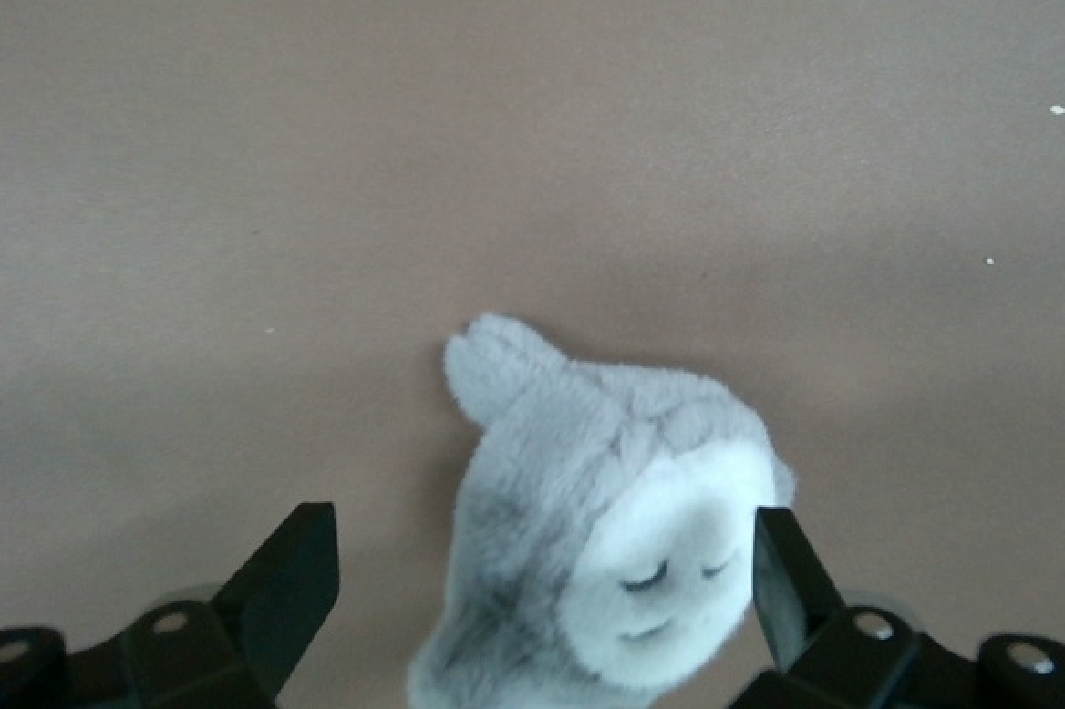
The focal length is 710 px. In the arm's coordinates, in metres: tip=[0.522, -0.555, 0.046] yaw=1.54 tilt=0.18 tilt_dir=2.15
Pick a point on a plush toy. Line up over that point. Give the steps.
Plush toy: at (613, 554)
Going straight down, the gripper lands at: (544, 546)
Gap right in the image ≈ 0.013 m
Gap up in the image ≈ 0.004 m
Image right, in the arm's axes = (cos(yaw), sin(yaw)) = (cos(1.54), sin(1.54)) = (0.031, 1.000)
Image up, in the arm's axes = (-sin(yaw), cos(yaw)) = (-1.000, 0.031)
Move = gap right * image right + gap up * image up = 0.013 * (0.031, 1.000) + 0.004 * (-1.000, 0.031) = (-0.004, 0.013) m
Target = tip + move = (0.522, -0.555) + (-0.004, 0.013) = (0.518, -0.542) m
Distance to move = sqrt((-0.004)^2 + 0.013^2) = 0.014 m
Lined up already (within 0.02 m)? 0.014 < 0.02, so yes
